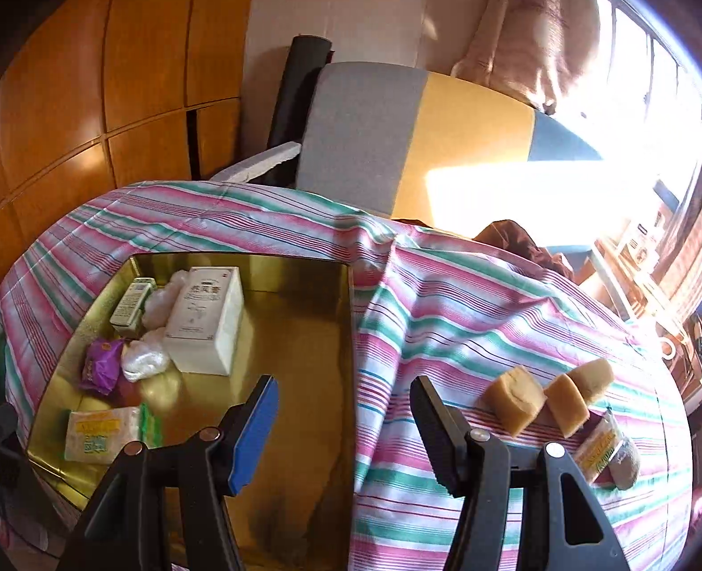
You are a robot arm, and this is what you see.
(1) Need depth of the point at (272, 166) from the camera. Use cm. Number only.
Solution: 77.7
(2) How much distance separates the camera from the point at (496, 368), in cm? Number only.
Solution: 27.1
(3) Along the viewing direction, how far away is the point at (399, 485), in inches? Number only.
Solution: 6.6
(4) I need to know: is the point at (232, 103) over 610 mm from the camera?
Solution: Yes.
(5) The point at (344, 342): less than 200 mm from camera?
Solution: No.
